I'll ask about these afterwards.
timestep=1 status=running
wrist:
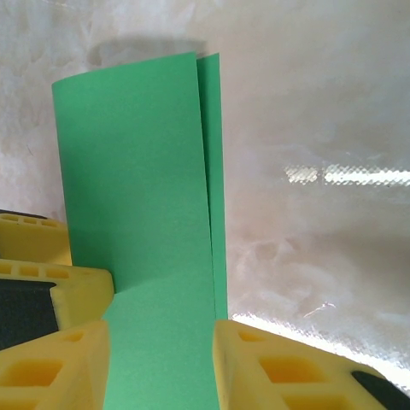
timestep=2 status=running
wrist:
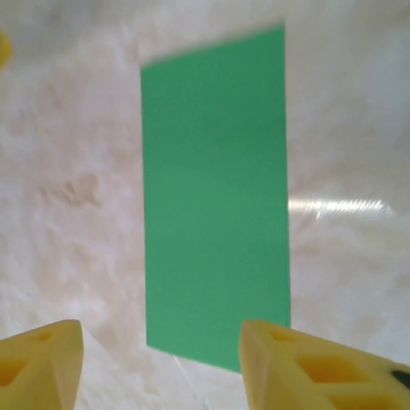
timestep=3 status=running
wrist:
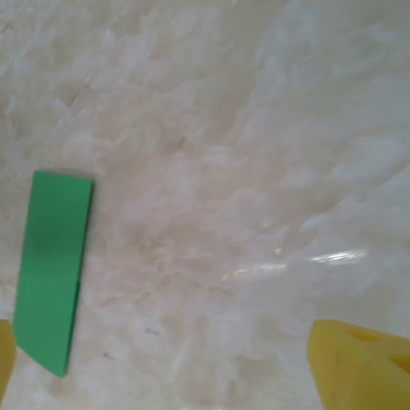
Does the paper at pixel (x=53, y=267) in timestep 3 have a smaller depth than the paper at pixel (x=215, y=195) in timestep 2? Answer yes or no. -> No
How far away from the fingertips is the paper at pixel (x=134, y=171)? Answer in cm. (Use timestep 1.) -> About 7.8 centimeters
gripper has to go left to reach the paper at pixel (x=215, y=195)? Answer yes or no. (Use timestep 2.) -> No
